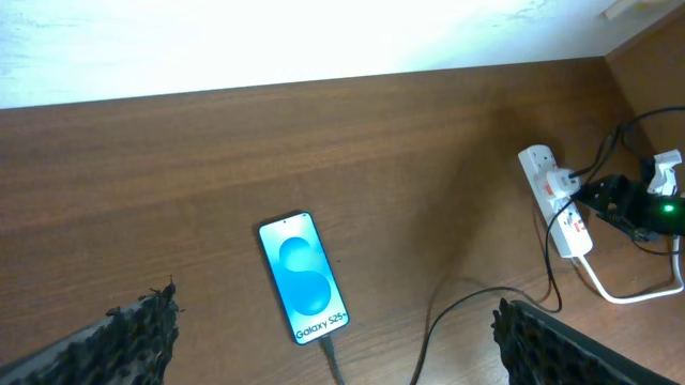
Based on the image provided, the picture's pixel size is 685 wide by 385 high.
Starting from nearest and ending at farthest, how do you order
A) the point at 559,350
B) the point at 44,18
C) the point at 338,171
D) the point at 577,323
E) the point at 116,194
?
the point at 559,350 < the point at 44,18 < the point at 116,194 < the point at 338,171 < the point at 577,323

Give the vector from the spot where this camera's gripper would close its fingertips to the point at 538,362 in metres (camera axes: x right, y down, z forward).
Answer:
(0.047, 0.006, -0.015)

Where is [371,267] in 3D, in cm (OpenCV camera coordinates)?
(4.0, 10.6, 49.2)

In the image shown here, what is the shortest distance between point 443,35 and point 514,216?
0.33 m

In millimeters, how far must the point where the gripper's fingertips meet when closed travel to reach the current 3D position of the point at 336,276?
386

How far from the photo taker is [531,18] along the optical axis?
0.58 meters

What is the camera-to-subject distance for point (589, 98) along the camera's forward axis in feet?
2.58

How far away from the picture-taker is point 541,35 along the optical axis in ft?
2.14

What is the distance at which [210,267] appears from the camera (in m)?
0.43

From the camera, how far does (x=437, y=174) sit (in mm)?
580

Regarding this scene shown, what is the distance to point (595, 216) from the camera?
0.68m

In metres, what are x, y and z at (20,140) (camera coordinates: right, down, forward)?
(-0.379, -0.062, 0.403)

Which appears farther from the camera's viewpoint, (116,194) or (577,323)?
(577,323)

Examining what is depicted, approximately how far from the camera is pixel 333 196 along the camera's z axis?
50.8cm

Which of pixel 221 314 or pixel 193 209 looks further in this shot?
pixel 193 209

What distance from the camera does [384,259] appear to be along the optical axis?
50.3cm

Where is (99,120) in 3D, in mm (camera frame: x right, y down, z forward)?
(-311, -93, 438)

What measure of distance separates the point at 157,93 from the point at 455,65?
0.52m

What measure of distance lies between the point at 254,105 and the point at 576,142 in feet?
2.15

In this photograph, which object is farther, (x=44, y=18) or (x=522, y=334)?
(x=44, y=18)

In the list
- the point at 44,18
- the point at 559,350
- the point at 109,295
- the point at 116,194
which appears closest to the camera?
the point at 559,350

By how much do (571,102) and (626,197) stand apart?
31.1cm

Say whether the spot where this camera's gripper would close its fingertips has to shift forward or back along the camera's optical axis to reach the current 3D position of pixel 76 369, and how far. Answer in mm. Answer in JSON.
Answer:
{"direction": "back", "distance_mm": 35}

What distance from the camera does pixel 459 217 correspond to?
0.57 m

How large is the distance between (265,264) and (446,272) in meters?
0.27

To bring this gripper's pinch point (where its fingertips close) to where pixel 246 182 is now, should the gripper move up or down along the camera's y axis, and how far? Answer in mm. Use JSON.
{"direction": "up", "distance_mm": 48}

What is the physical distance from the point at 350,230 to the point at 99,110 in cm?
36.6
